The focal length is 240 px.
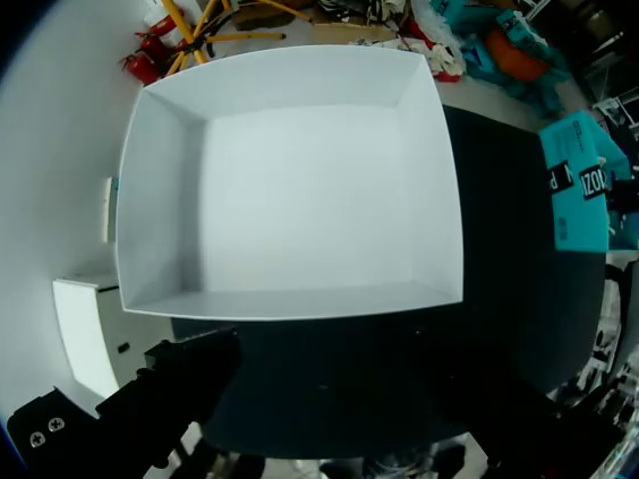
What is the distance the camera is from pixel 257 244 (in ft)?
1.135

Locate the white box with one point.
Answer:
(297, 301)

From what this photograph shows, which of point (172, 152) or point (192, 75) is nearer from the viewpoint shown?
point (192, 75)

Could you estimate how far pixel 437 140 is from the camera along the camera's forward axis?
0.226 meters

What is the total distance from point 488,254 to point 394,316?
202 mm

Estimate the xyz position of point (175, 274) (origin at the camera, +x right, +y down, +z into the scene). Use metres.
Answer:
(-0.232, 0.054, 0.331)

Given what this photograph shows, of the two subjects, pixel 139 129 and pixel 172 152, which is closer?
pixel 139 129

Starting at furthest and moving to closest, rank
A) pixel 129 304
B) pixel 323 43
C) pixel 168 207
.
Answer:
pixel 323 43 → pixel 168 207 → pixel 129 304

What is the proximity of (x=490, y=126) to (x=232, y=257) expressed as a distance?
0.535 meters

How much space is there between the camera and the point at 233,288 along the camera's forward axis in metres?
0.346

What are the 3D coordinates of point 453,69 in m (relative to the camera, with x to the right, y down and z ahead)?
(0.819, -1.067, 1.029)

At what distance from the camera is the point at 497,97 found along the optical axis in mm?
1194

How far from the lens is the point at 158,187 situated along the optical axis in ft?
0.951

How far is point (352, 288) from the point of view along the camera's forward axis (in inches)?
13.22

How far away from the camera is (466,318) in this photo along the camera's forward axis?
1.109 ft

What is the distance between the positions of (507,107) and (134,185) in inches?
84.44

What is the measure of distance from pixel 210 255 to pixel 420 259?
0.312 meters

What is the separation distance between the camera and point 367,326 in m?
0.340
